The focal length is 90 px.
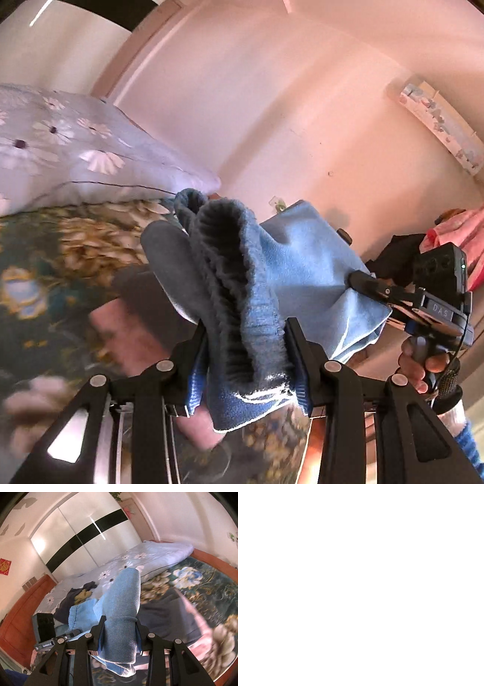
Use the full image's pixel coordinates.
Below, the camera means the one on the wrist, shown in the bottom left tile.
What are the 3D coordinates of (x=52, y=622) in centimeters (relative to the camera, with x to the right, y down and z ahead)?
(-22.4, 9.2, 24.0)

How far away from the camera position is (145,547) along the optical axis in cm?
100.7

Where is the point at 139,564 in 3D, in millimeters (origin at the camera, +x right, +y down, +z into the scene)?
(174, -262, 743)

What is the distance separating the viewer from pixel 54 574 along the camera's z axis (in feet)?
5.759

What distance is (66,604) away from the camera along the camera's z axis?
26.78 inches

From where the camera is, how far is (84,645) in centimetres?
6.4

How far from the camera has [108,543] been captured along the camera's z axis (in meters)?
1.575

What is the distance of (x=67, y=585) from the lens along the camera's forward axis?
54.13 inches

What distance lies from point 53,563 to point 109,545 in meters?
1.316

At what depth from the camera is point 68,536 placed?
136.1 centimetres

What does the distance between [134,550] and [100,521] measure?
0.964m

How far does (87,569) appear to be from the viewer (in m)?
1.810

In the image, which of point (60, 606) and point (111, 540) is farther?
point (111, 540)

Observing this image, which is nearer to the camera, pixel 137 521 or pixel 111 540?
pixel 111 540

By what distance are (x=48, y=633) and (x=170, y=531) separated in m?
2.859

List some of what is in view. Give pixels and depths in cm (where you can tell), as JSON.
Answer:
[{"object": "pale lilac daisy-print quilt", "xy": [150, 555], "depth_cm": 73.2}, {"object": "floral duvet", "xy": [141, 557], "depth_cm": 82.4}, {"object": "dark floral bedspread", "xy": [197, 587]}]

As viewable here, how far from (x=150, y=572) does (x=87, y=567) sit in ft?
5.210

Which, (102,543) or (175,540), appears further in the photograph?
(175,540)
